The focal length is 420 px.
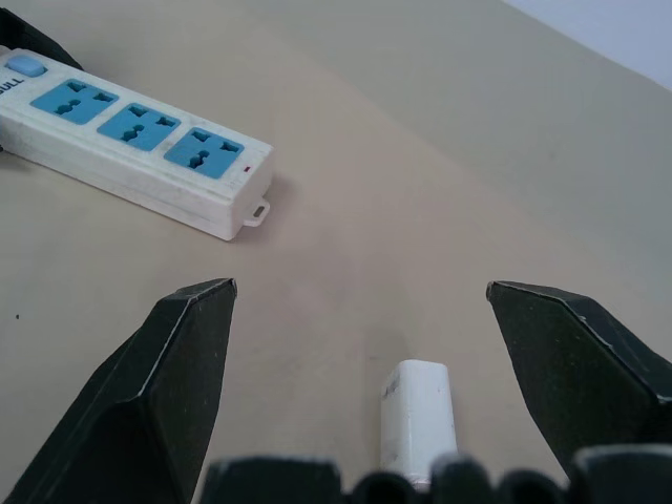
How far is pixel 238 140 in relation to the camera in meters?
0.231

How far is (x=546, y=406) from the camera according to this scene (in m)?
0.078

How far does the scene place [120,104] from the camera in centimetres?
22.9

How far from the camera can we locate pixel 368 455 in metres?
0.172

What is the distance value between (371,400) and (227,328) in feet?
0.361

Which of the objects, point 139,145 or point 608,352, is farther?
point 139,145

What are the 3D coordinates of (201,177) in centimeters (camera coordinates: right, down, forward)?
(-6.5, -3.7, 20.8)

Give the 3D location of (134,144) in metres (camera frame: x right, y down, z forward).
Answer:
(-0.101, -0.056, 0.213)

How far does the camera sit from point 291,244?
0.241 meters

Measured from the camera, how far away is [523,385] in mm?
87

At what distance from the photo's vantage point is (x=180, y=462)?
2.60 inches

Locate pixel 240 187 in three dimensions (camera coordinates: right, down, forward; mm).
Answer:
(-45, -33, 210)

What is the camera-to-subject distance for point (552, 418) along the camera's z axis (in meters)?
0.076

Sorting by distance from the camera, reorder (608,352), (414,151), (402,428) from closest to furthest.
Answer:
(608,352)
(402,428)
(414,151)

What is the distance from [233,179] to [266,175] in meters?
0.030

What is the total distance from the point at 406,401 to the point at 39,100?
23.9 cm

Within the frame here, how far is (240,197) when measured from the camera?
213 mm

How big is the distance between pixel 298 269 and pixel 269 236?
2.8cm

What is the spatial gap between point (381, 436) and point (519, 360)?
0.104 m

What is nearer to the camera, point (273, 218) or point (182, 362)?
point (182, 362)

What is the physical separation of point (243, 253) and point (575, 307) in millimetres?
182

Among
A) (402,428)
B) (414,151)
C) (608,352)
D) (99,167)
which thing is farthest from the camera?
(414,151)
